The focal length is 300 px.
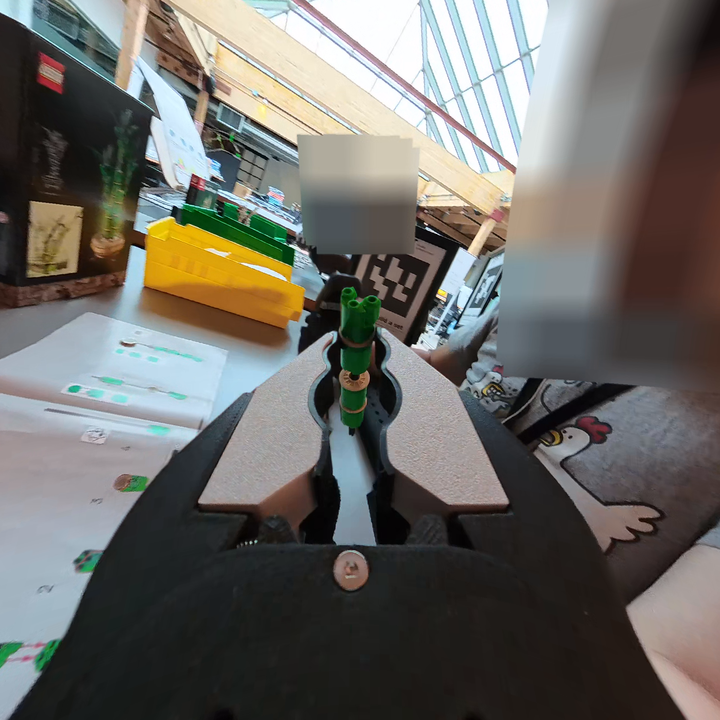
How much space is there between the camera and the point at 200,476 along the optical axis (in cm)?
7.0

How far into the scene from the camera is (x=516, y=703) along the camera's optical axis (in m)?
0.04

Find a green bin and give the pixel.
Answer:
(237, 230)

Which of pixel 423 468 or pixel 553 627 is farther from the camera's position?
pixel 423 468

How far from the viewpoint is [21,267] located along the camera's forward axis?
32.9cm

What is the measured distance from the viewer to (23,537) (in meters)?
0.17

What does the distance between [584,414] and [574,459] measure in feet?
0.17

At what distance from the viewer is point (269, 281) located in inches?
23.26

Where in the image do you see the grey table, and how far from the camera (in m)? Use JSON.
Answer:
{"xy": [249, 350], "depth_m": 0.501}

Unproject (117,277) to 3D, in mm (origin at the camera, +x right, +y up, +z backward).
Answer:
(-389, 132, -484)

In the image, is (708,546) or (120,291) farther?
(120,291)

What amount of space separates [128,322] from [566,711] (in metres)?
0.52

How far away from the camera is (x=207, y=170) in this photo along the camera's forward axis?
143.6 centimetres

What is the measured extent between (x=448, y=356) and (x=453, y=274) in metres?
3.93

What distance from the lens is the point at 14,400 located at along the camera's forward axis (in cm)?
23.1

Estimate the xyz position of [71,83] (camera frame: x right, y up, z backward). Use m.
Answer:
(-0.292, 0.280, -0.305)

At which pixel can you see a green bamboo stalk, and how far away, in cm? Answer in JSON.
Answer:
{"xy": [353, 362], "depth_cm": 15.1}

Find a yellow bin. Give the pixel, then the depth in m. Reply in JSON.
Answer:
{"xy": [218, 272], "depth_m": 0.558}

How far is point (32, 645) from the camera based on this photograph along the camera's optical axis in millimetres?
141

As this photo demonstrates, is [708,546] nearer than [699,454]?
Yes

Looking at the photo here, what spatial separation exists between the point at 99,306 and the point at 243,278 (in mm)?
225
